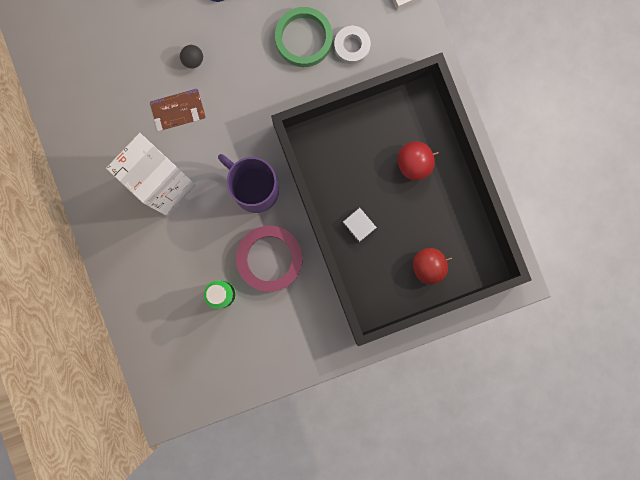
Operator: Work out how far the spot at pixel (387, 115) is from the camera's viewpoint. (in m) Just the number.
Robot: 1.45
Operator: How far from the camera would you say the mug at (251, 183) is? (in m) Just the number.
Robot: 1.44
Operator: Where along the depth axis is the spot at pixel (268, 207), counting from the camera? (in m) Just the number.
Robot: 1.42
Operator: What depth does the camera see the spot at pixel (339, 163) at? (in m) Just the number.
Robot: 1.45
Operator: Estimate depth: the spot at pixel (369, 266). (in m) Just the number.
Robot: 1.44
Operator: how far the mug at (251, 183) from the spot at pixel (369, 266)
(in m) Just the number.
Robot: 0.25
Operator: distance from camera to the spot at pixel (45, 320)? (in m) Just the number.
Robot: 1.13
